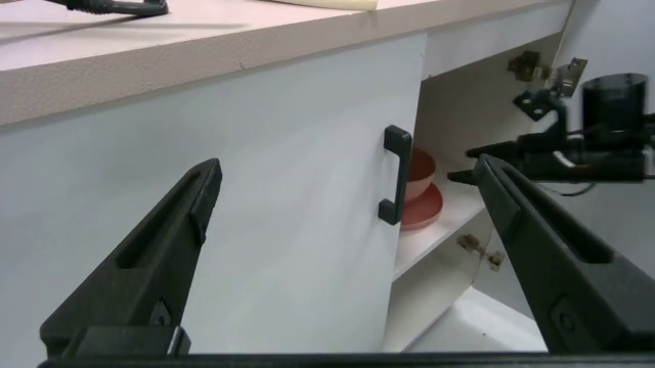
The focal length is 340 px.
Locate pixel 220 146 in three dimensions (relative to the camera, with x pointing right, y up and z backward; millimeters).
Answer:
(-60, 24, -188)

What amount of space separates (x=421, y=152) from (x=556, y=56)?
10.10 inches

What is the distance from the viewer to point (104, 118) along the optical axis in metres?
0.143

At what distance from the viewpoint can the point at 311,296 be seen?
1.046 feet

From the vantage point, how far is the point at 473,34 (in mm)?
326

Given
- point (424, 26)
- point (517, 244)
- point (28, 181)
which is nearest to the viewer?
point (517, 244)

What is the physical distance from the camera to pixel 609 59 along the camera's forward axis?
49.3cm

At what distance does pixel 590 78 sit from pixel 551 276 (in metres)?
0.580

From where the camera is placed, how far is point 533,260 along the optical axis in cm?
9.5

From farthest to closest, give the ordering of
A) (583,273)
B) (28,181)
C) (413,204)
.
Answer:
(413,204) → (28,181) → (583,273)

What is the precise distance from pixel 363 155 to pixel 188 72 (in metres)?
0.167

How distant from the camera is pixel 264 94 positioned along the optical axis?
0.630ft

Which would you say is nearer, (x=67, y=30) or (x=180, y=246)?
(x=180, y=246)

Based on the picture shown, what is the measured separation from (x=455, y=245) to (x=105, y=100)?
0.811m

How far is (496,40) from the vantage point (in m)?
0.371

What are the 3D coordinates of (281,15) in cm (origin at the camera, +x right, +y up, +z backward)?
(-2.6, 9.8, -19.0)

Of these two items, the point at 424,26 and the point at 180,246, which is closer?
the point at 180,246

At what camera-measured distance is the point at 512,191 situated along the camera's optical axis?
0.108 m

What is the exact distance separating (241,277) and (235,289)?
1.0 centimetres

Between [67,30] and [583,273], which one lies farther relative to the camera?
[67,30]

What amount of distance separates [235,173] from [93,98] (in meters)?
0.084

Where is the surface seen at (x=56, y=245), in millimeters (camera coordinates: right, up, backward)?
(-123, -26, -152)

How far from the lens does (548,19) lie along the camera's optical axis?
1.462ft
